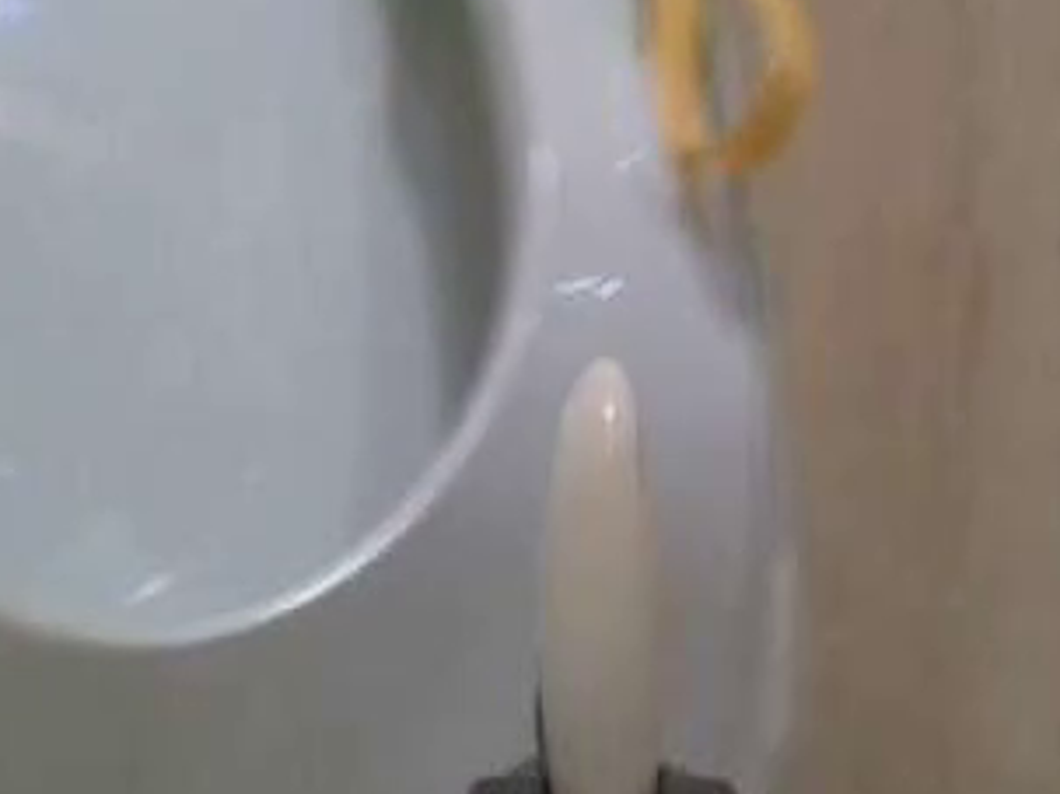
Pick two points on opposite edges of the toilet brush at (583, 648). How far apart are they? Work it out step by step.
Physical size ≈ 1.8 cm
Opposite edges: (543, 648), (655, 648)
Size in pixels = 655 − 543 = 112 px
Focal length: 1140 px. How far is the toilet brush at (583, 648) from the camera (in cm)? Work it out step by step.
Depth = focal length × physical size ÷ size in pixels = 1140 × 1.8 ÷ 112 = 18.3 cm
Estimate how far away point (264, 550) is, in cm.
31.7
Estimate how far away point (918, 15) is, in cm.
70.5
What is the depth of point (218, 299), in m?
0.324
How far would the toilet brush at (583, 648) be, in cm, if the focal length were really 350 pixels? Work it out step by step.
Depth = focal length × physical size ÷ size in pixels = 350 × 1.8 ÷ 112 = 5.6 cm
